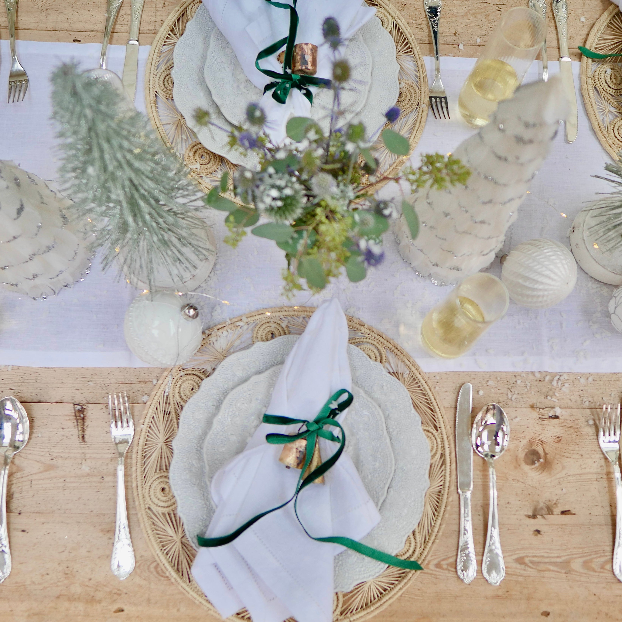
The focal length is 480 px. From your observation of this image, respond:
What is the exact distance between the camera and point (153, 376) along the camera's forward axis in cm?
84

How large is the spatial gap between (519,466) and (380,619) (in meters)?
0.35

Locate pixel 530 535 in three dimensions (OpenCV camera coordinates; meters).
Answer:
(0.38, 0.38, 0.82)

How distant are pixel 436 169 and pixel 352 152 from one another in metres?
0.10

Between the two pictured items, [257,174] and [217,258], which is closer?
[257,174]

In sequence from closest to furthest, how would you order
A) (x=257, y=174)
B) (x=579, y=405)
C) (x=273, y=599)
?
(x=257, y=174) < (x=273, y=599) < (x=579, y=405)

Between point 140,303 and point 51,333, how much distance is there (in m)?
0.22

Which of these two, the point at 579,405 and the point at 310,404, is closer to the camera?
the point at 310,404

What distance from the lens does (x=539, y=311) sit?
0.88 m

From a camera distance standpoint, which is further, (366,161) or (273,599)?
(273,599)

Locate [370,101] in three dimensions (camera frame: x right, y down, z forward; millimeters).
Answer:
(105, -369, 849)

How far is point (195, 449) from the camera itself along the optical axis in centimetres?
77

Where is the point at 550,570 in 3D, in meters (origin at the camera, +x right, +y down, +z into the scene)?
(0.41, 0.44, 0.82)

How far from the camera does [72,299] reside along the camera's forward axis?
0.84 m

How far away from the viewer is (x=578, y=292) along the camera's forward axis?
2.88 feet

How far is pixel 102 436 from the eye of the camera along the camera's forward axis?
32.3 inches

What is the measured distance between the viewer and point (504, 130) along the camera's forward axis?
559mm

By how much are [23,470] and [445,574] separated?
73 centimetres

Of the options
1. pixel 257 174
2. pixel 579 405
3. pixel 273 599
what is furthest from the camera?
pixel 579 405

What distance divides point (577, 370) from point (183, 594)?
30.7 inches

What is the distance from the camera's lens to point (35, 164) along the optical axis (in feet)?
2.85

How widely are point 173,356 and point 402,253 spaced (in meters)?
0.43

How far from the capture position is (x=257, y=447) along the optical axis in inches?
28.6
